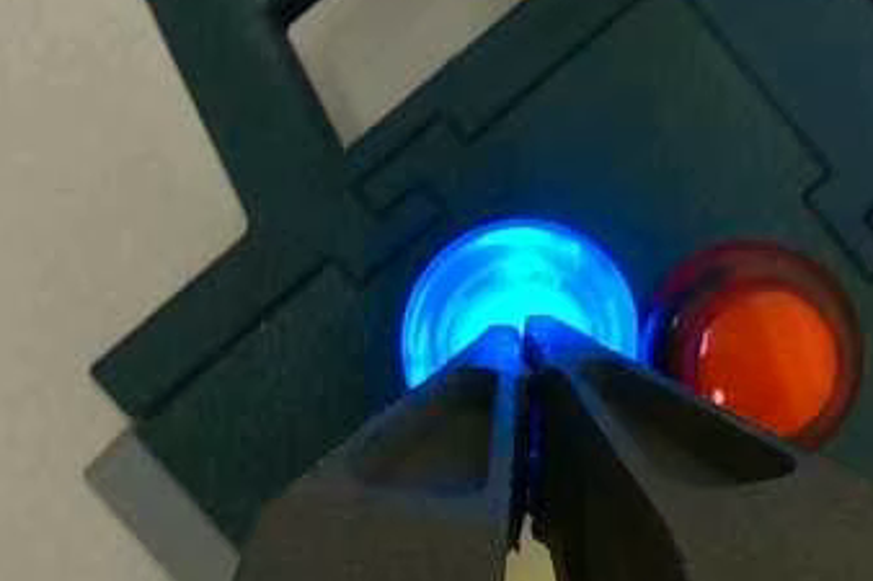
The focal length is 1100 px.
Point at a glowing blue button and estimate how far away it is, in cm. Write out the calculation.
Location: (512, 285)
Edge pixels: (403, 310), (628, 281)
Span in pixels = sqrt((628 - 403)^2 + (310 - 281)^2) = 227 px
Real span: about 3.2 cm
Distance from the camera = focal length * real span / span in pixels = 1100 * 3.2 / 227 = 15.5 cm
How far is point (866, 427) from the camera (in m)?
0.160
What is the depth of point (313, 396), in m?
0.155
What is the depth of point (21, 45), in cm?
23.8
